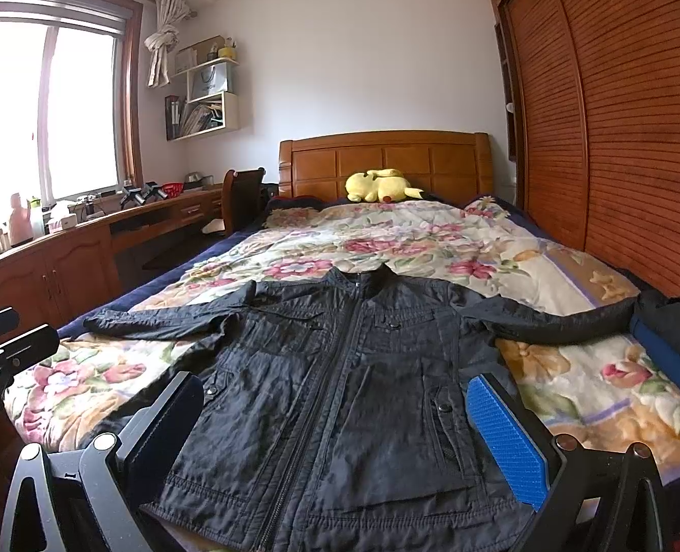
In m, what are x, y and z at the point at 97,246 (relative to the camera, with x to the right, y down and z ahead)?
(-1.065, -0.141, 1.068)

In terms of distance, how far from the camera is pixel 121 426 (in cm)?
27.6

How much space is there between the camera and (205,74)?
1763 millimetres

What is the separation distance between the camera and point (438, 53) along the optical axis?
5.388 feet

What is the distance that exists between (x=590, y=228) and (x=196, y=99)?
2.407 metres

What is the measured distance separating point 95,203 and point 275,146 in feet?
4.210

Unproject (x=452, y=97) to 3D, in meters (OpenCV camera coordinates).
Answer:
(0.742, -1.197, 1.749)

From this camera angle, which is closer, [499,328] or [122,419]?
[122,419]

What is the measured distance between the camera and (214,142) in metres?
2.121

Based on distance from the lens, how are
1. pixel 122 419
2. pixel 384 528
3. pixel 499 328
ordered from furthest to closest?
pixel 499 328
pixel 122 419
pixel 384 528

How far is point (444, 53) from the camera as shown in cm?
163.2

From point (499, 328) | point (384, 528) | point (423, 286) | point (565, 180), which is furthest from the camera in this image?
point (565, 180)

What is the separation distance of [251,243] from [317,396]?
1.003 metres

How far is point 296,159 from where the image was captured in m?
2.028

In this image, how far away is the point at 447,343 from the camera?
48.3 cm

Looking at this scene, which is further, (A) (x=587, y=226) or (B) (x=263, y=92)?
(B) (x=263, y=92)

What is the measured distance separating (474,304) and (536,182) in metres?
1.167

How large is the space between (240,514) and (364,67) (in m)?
2.275

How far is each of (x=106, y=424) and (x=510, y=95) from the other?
231.5cm

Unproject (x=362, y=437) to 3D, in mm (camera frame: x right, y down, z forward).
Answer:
(24, 170, 299)

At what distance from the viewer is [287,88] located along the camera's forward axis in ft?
6.261

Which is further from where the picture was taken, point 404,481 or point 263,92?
point 263,92

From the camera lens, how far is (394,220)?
1597 millimetres
